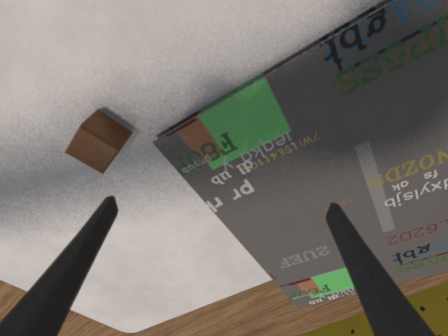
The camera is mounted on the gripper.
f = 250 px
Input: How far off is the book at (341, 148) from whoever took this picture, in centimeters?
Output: In this image, the depth of the book at (341, 148) is roughly 15.4 centimeters.
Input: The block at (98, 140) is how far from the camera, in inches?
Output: Seen from the camera, the block at (98, 140) lies at a depth of 5.4 inches.
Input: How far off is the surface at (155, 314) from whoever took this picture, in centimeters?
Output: The camera is separated from the surface at (155, 314) by 31.0 centimeters.
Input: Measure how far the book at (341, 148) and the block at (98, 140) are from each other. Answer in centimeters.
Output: Measured point to point, the book at (341, 148) and the block at (98, 140) are 14.5 centimeters apart.
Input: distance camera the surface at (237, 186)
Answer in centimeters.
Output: From the lens, the surface at (237, 186) is about 17.3 centimeters away.
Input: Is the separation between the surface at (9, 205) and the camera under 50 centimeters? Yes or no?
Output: Yes.
